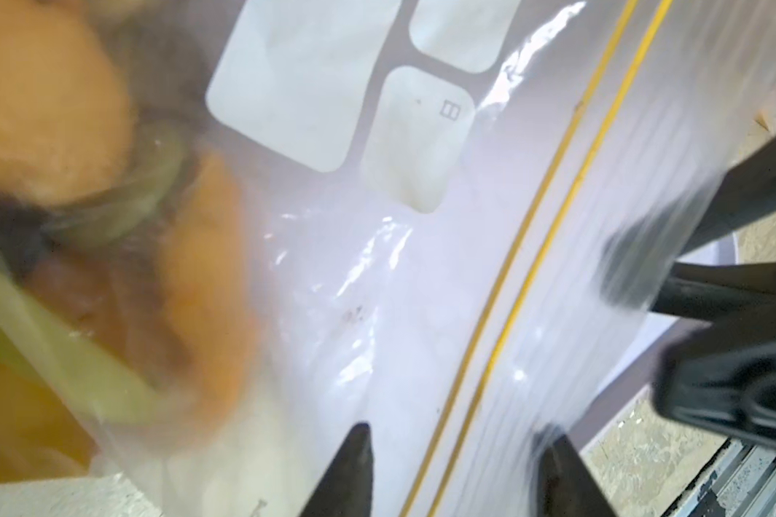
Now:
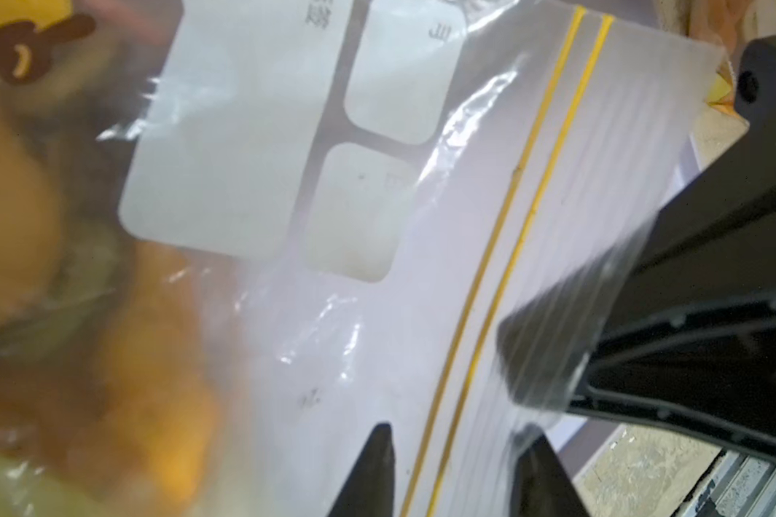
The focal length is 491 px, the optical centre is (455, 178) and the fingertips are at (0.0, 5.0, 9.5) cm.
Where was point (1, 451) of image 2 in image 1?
[70, 319]
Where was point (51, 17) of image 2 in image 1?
out of view
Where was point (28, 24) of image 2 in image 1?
out of view
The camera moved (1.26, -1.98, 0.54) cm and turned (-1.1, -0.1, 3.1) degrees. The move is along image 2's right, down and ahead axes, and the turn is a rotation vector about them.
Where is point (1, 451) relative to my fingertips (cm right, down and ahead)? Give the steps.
Same point in image 1: (70, 319)
Lens distortion: small
Without the rotation = (70, 319) rotated by (1.1, 0.1, -3.1) degrees = (81, 329)
Disparity in y = 329 − 451 = -122 px
Pixels from centre = 329 − 178 = 151 px
Depth = (focal length × move down − pixels from centre × move ahead) ÷ disparity = (491 × (-1.98) − 151 × 0.54) ÷ (-122) = (-972.18 − 81.54) ÷ (-122) = -1053.72 ÷ (-122) = 8.6 cm
Right of the camera ≈ -8.0 cm
Down from the camera ≈ 4.5 cm
Offset = (right, down, depth) − fingertips = (-8.0, 4.5, 8.6) − (0.0, 5.0, 9.5) = (-8.0, -0.5, -0.9) cm
Between the fingers? no
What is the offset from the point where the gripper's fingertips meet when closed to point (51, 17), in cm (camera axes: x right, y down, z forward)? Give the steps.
Same point in image 1: out of view, so can't triangulate
Depth by eye ≈ 9.1 cm
Right of the camera ≈ -7.5 cm
Down from the camera ≈ -2.8 cm
Offset = (right, down, depth) − fingertips = (-7.5, -2.8, 9.1) − (0.0, 5.0, 9.5) = (-7.5, -7.8, -0.4) cm
Between the fingers? no
